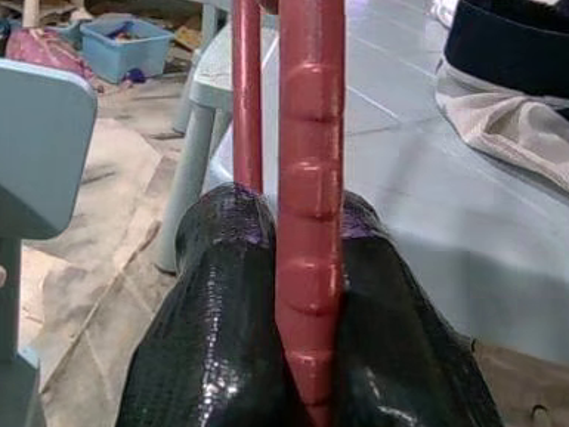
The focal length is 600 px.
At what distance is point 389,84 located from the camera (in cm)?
39.3

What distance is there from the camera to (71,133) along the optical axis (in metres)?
0.558

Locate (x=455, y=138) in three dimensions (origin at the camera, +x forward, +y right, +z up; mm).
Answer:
(331, 93, 41)

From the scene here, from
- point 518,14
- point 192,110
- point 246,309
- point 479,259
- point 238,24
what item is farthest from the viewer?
point 192,110

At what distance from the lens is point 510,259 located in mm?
237

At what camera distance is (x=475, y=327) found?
24.5cm

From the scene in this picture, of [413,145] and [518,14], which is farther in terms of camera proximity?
[518,14]

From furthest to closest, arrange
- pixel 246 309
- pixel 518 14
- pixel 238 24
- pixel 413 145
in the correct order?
pixel 518 14, pixel 413 145, pixel 238 24, pixel 246 309

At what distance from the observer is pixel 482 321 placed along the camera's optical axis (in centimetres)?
24.3

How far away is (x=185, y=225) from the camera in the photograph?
0.088m

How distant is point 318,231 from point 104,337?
1.096 metres

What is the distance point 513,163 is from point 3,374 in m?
0.590

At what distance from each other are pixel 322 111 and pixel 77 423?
1.004 meters

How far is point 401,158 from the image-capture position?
0.293 m

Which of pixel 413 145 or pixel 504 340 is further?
pixel 413 145

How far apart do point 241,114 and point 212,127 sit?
104.2cm

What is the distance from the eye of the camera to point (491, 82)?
36.9 cm

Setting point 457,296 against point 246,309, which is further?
point 457,296

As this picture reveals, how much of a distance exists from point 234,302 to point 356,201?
0.107ft

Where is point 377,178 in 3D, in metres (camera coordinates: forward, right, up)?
(0.269, 0.041, 0.016)

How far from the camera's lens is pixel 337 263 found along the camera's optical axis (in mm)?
62

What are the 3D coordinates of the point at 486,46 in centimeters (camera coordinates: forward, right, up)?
(36.3, 12.2, 10.1)

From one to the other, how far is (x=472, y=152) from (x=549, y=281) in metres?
0.099
